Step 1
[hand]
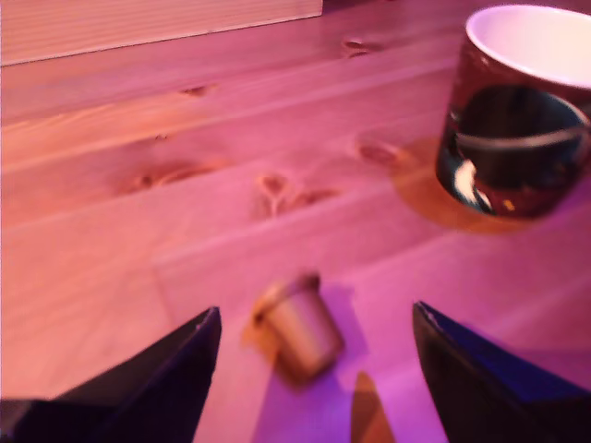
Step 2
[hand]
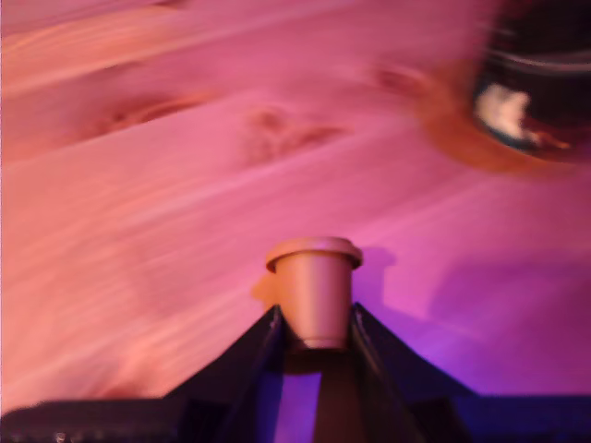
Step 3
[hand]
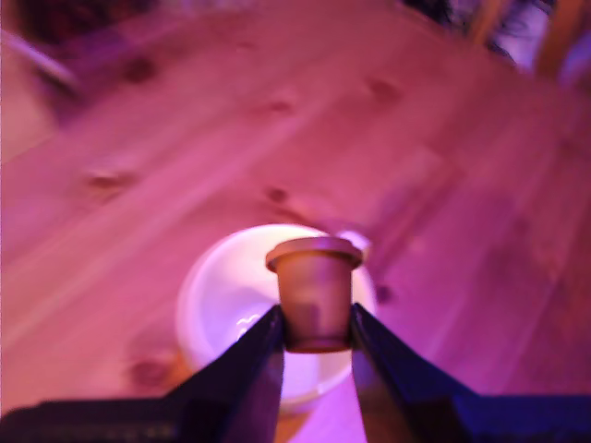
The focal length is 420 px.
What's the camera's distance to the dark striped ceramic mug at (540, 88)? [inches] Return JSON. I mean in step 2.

{"answer_in": 6.2}

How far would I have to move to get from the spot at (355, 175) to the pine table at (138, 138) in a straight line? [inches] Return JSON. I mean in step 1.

{"answer_in": 5.2}

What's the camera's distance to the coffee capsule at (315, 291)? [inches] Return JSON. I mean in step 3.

{"answer_in": 4.7}

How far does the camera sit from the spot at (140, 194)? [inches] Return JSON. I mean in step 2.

{"answer_in": 6.6}

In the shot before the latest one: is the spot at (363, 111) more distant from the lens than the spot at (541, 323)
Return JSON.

{"answer": true}

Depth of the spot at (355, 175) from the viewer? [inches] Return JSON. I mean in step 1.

{"answer_in": 9.3}

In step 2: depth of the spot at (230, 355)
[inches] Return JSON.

{"answer_in": 3.7}

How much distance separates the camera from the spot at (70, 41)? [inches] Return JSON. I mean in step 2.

{"answer_in": 8.6}

